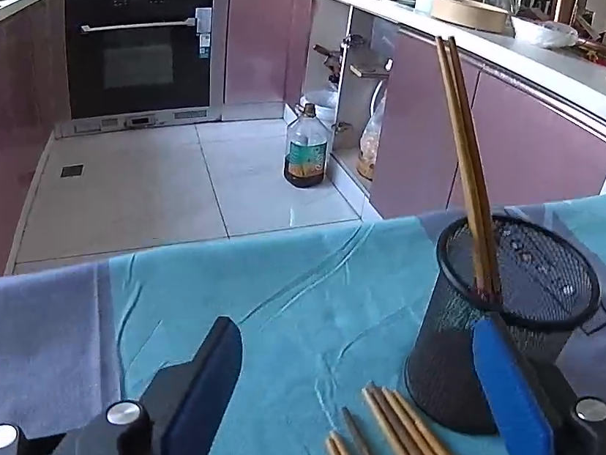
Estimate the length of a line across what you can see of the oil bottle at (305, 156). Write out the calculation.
Actual size ≈ 34.6 cm
Endpoints: (302, 188), (312, 103)
Size in pixels = sqrt((312 - 302)^2 + (188 - 103)^2) = 86 px
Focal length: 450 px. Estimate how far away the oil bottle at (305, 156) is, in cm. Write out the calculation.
Distance = focal length * actual size / size in pixels = 450 * 34.6 / 86 = 181.0 cm
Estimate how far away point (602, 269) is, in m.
0.380
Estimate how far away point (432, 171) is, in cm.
123.7
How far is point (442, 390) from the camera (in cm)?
21.8
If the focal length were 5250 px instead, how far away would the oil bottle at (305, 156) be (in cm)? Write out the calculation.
Distance = focal length * actual size / size in pixels = 5250 * 34.6 / 86 = 2112.2 cm
